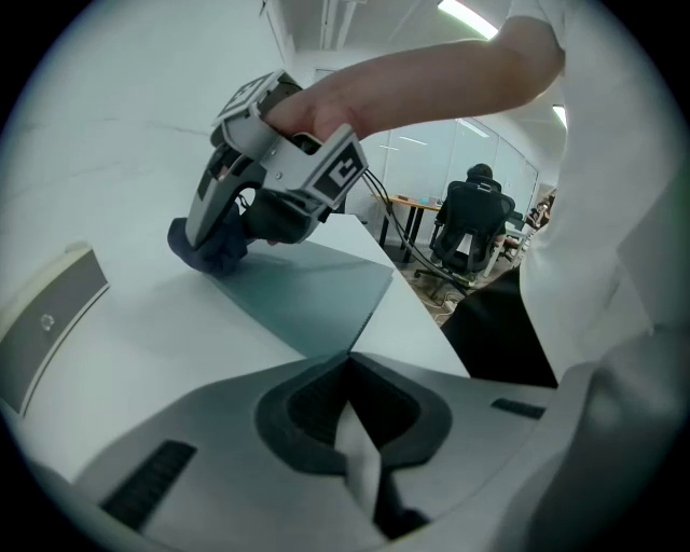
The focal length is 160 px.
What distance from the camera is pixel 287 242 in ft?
0.550

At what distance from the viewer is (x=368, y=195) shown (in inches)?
83.14

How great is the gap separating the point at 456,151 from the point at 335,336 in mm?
3123

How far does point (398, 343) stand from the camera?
0.410ft

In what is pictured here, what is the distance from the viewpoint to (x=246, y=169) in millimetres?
111

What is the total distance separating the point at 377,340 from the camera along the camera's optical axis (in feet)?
0.415

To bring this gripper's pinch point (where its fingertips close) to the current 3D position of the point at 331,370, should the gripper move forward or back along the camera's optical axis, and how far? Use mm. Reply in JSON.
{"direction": "back", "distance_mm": 24}

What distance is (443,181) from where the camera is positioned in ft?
6.939

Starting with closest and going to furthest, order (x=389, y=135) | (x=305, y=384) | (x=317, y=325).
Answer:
(x=305, y=384), (x=317, y=325), (x=389, y=135)

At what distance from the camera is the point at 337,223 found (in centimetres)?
37.9

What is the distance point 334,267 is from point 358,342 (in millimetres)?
104

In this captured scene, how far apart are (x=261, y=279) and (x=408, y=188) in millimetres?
2523

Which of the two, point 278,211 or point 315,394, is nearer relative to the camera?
point 315,394

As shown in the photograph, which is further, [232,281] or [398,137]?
[398,137]

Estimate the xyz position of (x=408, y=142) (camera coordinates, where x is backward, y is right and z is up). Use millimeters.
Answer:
(-1807, 832, 1796)

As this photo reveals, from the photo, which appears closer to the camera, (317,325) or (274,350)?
(274,350)

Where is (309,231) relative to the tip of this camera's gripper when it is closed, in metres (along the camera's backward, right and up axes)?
(-0.063, -0.049, 0.100)

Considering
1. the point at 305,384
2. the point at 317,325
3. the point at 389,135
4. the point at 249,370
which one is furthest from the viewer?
the point at 389,135

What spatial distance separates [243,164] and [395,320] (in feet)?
0.626

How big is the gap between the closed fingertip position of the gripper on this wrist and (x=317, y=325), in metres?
0.045

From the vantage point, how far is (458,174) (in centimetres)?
206.4

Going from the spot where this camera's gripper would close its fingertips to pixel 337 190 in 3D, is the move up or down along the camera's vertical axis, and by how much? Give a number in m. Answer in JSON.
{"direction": "up", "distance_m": 0.122}

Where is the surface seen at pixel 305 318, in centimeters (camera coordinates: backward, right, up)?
(-14.1, -3.8, -4.1)

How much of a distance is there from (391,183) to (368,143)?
2.060ft

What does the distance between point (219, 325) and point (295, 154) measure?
0.480ft

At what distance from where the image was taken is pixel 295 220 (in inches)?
6.14

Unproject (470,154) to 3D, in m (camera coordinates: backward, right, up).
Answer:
(-1.903, 1.991, 1.923)
